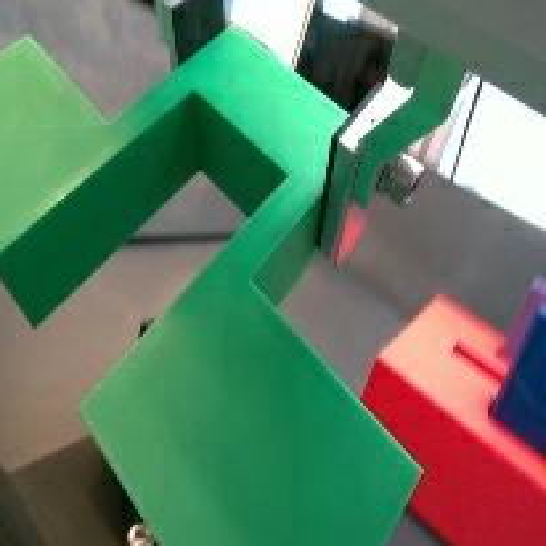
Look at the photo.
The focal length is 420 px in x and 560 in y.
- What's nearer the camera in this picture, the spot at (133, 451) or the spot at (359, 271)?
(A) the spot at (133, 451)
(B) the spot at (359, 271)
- (A)
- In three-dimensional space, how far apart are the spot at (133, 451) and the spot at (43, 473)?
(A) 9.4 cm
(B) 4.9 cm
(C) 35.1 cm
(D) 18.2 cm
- (A)
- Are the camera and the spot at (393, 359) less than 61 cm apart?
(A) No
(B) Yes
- (B)
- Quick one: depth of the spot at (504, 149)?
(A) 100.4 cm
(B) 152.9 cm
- (B)
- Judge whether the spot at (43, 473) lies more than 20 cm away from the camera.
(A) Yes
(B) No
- (B)
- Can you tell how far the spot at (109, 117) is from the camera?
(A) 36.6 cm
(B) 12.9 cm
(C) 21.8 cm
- (A)
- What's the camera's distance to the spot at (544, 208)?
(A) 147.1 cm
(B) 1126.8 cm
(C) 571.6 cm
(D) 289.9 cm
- (A)
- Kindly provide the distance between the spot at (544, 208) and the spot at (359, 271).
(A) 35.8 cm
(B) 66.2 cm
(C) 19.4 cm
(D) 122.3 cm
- (D)
